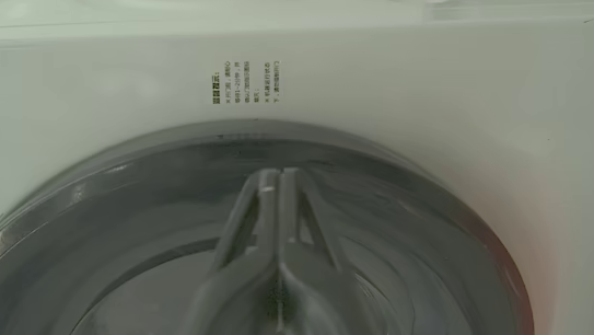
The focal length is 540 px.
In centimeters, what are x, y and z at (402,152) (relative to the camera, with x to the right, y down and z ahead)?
(8.0, -1.2, 41.4)

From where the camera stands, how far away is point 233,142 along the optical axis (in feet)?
1.189

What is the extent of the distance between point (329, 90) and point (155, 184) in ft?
0.456

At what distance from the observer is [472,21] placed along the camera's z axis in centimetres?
39.0

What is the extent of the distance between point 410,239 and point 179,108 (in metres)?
0.197

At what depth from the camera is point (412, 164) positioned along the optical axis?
15.74 inches

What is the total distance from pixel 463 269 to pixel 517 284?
5.4 centimetres

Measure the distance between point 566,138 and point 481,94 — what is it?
0.088 meters

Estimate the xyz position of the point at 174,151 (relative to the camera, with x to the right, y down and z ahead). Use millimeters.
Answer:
(-81, -11, 359)

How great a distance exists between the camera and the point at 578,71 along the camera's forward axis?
41.6 cm

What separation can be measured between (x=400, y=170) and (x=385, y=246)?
0.071m

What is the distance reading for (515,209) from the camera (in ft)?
1.479

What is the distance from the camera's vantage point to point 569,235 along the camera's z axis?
0.470 meters

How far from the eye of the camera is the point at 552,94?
1.377 ft

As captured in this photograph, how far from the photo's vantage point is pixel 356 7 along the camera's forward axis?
1.473 feet

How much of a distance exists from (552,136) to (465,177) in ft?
0.259

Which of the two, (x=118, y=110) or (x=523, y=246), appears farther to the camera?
(x=523, y=246)

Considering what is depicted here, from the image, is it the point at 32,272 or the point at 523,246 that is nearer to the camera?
the point at 32,272

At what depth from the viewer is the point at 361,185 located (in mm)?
387

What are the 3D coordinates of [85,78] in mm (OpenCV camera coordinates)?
(-141, -60, 363)
